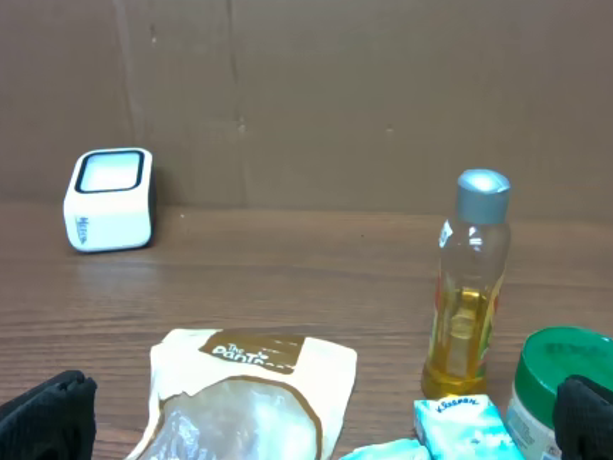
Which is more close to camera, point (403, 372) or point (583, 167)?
Point (403, 372).
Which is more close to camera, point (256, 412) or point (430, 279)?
Point (256, 412).
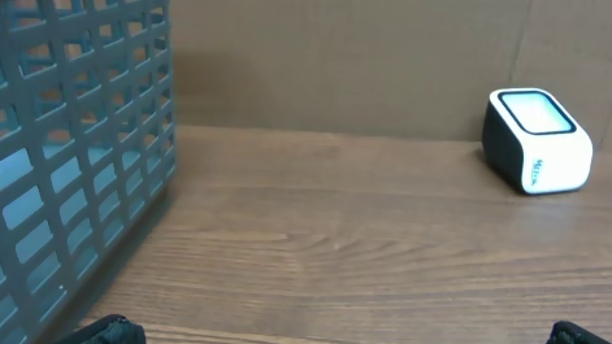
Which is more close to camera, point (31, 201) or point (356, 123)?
Point (31, 201).
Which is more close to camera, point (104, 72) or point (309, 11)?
Point (104, 72).
